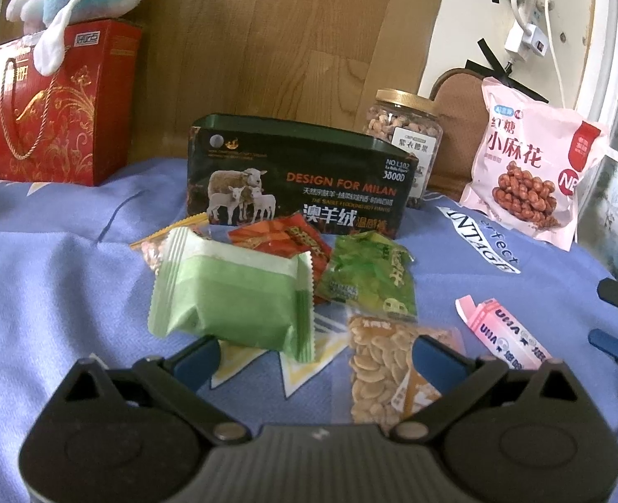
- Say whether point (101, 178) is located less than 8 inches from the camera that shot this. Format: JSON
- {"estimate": false}
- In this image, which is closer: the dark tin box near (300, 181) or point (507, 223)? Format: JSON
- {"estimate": "dark tin box near (300, 181)"}
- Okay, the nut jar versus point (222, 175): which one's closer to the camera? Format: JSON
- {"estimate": "point (222, 175)"}
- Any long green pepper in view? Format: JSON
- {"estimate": false}
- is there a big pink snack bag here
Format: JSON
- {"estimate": true}
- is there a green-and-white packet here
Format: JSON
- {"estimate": true}
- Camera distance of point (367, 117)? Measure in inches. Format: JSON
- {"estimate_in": 15.8}
